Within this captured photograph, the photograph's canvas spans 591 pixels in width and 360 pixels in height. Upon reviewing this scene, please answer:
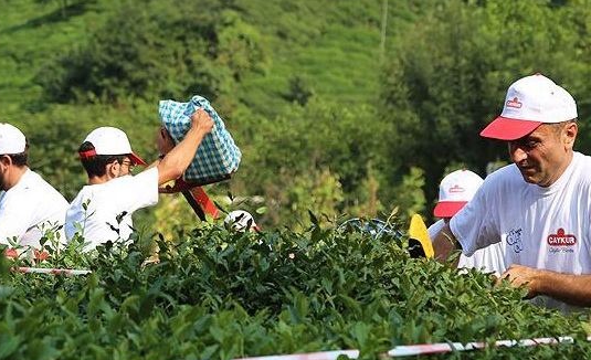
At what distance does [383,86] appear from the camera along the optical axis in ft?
128

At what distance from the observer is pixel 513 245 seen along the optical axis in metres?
5.24

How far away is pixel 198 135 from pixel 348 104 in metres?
55.4

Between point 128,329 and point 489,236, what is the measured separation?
2.74m

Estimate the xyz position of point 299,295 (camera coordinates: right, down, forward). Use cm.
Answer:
(1, 33, 344)

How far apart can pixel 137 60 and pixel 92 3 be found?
1602 cm

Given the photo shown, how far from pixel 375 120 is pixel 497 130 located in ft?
114

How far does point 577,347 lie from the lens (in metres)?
3.48

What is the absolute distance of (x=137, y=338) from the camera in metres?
2.97

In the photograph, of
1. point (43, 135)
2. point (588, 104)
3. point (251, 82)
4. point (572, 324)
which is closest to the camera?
point (572, 324)

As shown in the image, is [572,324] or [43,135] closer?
[572,324]

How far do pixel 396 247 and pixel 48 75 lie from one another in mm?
62962

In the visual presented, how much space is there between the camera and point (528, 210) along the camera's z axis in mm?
5117

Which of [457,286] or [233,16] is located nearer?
[457,286]

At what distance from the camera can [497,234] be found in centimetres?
545

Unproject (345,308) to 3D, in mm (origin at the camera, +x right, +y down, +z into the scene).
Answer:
(153, 397, 3697)

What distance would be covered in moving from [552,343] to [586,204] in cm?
150

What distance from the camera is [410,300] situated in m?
3.72

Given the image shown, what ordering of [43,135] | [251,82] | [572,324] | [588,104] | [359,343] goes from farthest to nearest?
[251,82] > [43,135] > [588,104] > [572,324] > [359,343]

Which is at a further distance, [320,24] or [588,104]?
[320,24]

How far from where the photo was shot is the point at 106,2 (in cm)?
7899

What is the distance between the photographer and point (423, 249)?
17.2 feet

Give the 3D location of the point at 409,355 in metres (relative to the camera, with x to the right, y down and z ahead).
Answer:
(0.30, 0.47, 3.19)
